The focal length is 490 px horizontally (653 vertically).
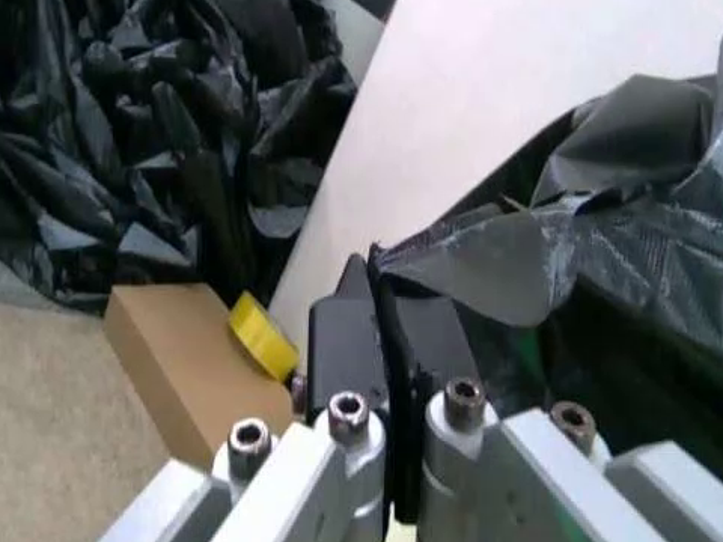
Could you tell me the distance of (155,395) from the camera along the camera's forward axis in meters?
0.620

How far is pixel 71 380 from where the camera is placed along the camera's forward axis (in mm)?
588

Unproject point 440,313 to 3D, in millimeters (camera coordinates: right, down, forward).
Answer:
(19, 8, 120)

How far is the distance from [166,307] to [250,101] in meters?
0.272

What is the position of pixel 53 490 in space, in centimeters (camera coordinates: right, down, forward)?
(-31.9, 17.0, 47.6)

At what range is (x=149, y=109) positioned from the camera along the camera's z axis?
2.416 ft

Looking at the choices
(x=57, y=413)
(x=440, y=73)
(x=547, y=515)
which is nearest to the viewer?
(x=547, y=515)

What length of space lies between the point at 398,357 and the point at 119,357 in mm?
660

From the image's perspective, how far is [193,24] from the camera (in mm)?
795

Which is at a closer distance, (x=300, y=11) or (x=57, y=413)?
(x=57, y=413)

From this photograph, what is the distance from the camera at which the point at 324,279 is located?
2.628 feet

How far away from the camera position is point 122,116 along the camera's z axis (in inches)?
29.01

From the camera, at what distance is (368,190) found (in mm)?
757

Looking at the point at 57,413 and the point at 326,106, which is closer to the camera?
the point at 57,413

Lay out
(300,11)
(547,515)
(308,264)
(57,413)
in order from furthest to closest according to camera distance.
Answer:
(300,11), (308,264), (57,413), (547,515)

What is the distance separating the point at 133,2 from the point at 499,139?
2.078 ft

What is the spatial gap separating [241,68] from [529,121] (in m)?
0.432

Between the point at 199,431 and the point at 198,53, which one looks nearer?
the point at 199,431

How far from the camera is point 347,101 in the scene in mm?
976

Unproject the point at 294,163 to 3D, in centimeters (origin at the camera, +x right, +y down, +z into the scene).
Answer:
(-11.4, -13.5, 81.3)

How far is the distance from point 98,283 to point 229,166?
0.239 meters

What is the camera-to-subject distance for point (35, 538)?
432 mm

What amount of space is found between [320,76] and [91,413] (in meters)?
0.602
